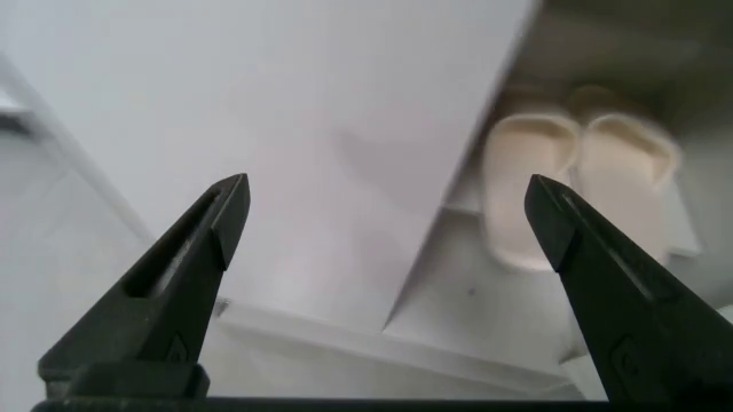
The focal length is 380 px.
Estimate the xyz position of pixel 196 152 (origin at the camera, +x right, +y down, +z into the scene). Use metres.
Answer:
(-0.111, -0.034, 0.246)

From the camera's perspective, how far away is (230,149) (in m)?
0.236

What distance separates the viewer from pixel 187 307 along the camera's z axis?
0.086 m

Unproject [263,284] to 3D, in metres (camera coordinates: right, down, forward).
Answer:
(-0.112, 0.089, 0.414)

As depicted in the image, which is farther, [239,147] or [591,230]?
[239,147]

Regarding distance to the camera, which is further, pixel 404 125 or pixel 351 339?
pixel 351 339

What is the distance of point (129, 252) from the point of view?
2.263 feet

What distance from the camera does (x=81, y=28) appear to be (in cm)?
18.3

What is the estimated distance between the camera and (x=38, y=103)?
9.19 inches

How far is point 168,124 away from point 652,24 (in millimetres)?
439

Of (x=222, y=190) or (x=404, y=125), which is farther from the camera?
(x=404, y=125)

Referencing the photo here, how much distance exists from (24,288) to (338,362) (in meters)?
0.556

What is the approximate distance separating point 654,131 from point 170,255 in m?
0.450

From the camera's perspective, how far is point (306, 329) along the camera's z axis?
622 millimetres

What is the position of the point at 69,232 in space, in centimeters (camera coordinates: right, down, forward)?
(-55.4, 5.4, 69.5)

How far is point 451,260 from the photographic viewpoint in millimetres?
559

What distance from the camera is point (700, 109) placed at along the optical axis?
345 millimetres

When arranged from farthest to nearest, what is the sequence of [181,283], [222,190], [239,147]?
[239,147], [222,190], [181,283]

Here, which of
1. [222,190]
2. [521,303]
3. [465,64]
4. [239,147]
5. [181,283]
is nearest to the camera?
[181,283]

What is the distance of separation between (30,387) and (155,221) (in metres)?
0.478

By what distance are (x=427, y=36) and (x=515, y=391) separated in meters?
0.646

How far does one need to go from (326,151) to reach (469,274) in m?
0.396

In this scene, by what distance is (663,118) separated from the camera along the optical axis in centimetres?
39.4
